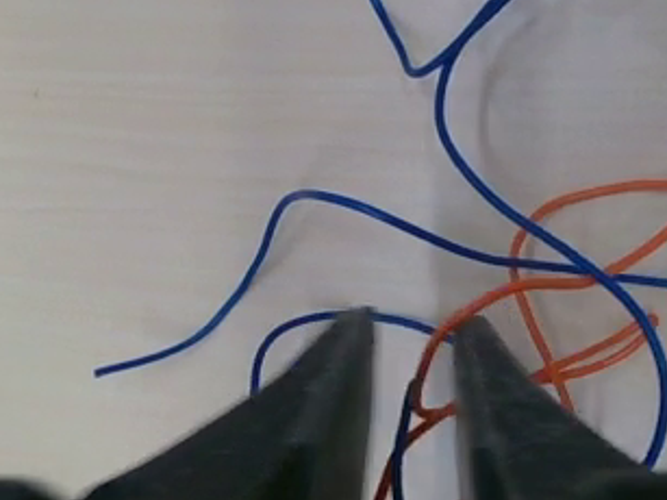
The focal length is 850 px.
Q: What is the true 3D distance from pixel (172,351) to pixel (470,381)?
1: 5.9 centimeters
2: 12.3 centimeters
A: 2
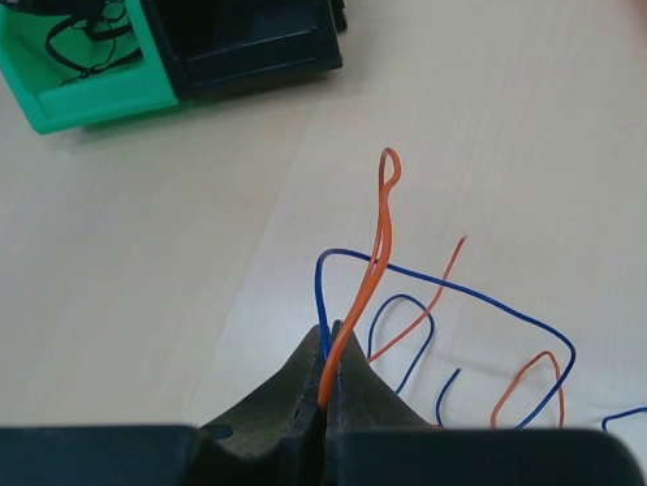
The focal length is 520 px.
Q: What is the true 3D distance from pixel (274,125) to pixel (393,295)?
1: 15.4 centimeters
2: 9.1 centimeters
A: 1
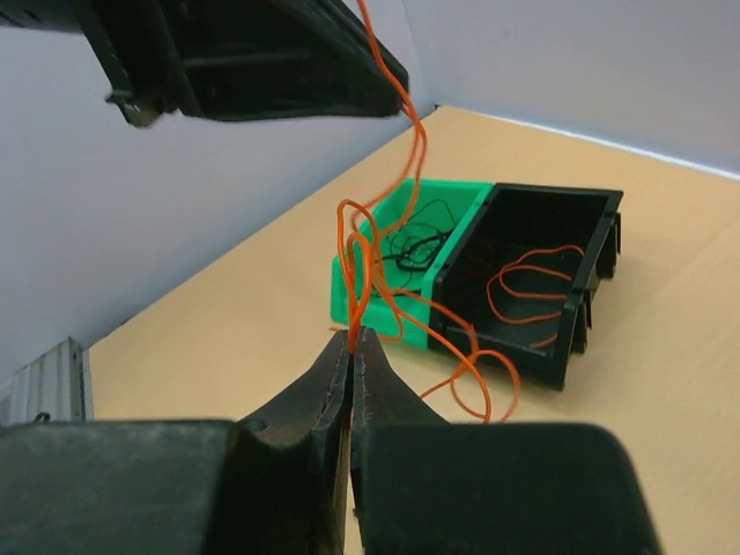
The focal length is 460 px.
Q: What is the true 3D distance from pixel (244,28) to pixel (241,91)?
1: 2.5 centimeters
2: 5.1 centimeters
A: 1
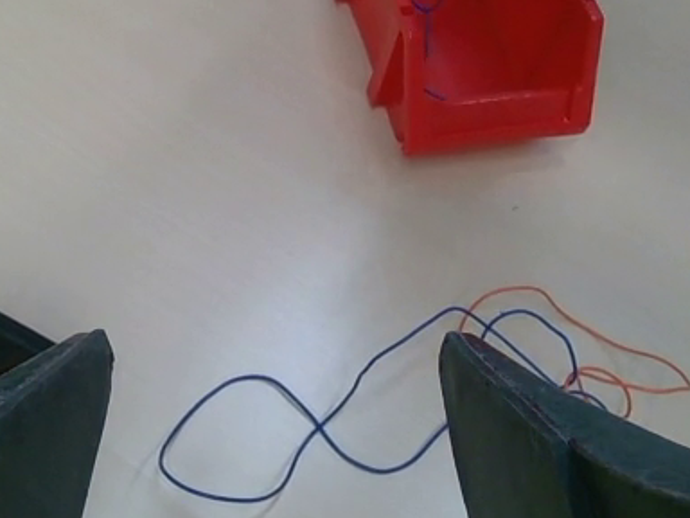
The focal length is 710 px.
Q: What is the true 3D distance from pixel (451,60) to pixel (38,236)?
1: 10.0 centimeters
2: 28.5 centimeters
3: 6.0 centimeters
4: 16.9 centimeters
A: 2
